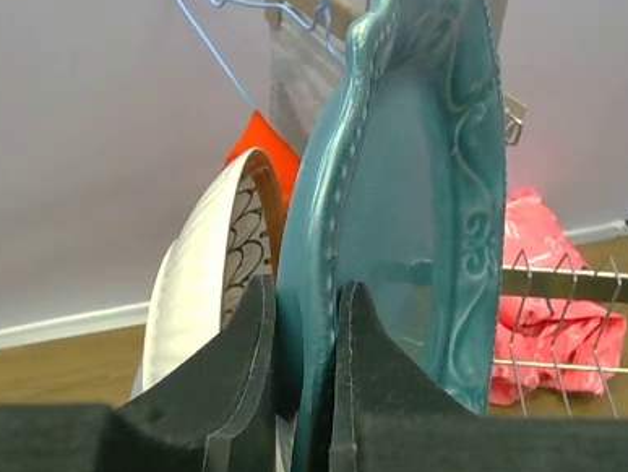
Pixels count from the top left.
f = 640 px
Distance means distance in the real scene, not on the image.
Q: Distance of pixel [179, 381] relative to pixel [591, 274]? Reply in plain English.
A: Measured point to point, pixel [591, 274] and pixel [179, 381] are 397 mm apart.
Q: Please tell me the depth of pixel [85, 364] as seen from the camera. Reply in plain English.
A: The camera is separated from pixel [85, 364] by 802 mm.
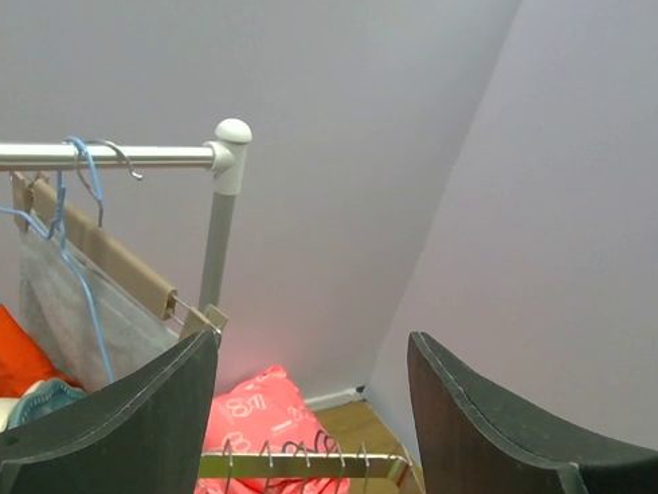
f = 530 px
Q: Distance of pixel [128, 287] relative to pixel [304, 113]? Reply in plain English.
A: Measured point to point, pixel [304, 113] and pixel [128, 287] are 410 mm apart.
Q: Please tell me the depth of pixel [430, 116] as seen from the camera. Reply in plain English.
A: The camera is separated from pixel [430, 116] by 860 mm.
